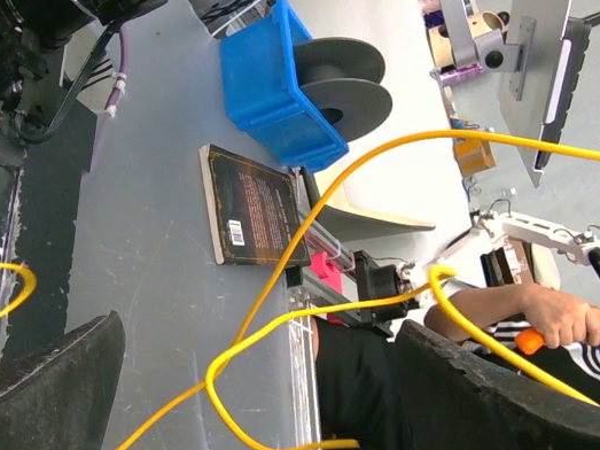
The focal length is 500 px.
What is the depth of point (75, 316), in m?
0.383
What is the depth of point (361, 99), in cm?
71.1
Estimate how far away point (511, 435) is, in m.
0.077
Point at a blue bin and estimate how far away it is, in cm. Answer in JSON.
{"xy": [272, 113], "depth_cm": 67.7}
